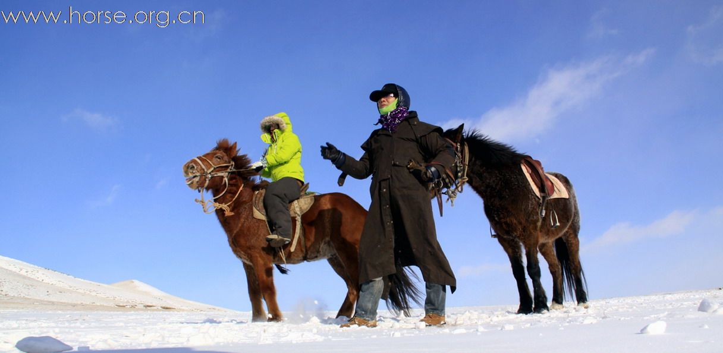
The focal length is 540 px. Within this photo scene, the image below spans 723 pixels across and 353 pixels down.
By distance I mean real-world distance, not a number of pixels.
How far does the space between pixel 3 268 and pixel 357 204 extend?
1552cm

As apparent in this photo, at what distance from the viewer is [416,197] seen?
482cm

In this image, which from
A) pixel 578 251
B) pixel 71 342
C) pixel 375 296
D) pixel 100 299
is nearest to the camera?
pixel 71 342

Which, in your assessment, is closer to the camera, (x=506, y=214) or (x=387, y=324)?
(x=387, y=324)

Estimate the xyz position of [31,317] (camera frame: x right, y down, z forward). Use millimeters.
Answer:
(-5127, 2196, 8344)

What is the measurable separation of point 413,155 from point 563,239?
4.58m

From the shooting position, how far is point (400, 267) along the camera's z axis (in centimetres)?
580

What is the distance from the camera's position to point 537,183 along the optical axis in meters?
6.58

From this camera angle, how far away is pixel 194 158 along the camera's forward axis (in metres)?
6.79

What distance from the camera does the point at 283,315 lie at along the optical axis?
626 centimetres

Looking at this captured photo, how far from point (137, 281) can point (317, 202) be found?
656 inches

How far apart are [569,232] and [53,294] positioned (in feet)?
45.7

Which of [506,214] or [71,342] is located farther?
[506,214]

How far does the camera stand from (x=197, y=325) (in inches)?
209

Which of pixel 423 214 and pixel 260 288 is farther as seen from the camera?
pixel 260 288

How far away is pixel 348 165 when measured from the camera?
4.97 metres

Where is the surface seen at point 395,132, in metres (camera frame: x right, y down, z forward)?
(0.32, -0.42, 5.12)

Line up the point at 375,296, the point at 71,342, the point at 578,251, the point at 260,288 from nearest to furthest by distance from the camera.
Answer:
the point at 71,342 → the point at 375,296 → the point at 260,288 → the point at 578,251

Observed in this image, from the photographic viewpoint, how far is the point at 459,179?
6078 mm

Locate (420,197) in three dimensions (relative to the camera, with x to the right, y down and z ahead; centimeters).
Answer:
(53, 19, 483)

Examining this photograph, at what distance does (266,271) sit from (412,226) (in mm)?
2246

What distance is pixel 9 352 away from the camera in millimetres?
3271

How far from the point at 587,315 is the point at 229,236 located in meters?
4.18
